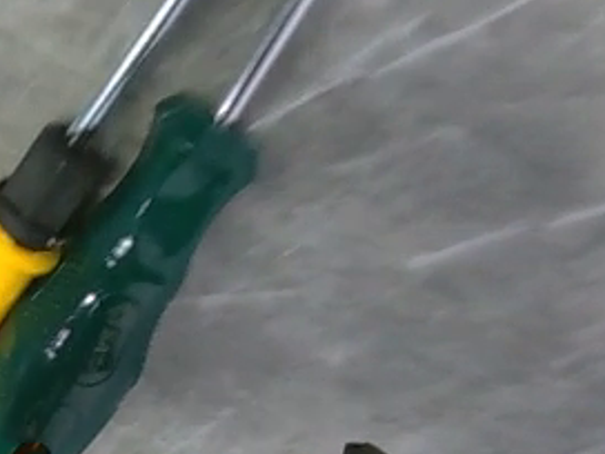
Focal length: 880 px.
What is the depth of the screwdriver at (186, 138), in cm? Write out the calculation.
Physical size ~ 2.0 cm
Opposite edges: (154, 115), (248, 182)
Size in the image = sqrt((248 - 154)**2 + (182 - 115)**2) = 115 px
Depth = focal length * physical size / size in the image = 880 * 2.0 / 115 = 15.3 cm
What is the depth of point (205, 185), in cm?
14.9
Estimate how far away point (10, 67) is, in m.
0.148
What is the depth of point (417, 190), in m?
0.169
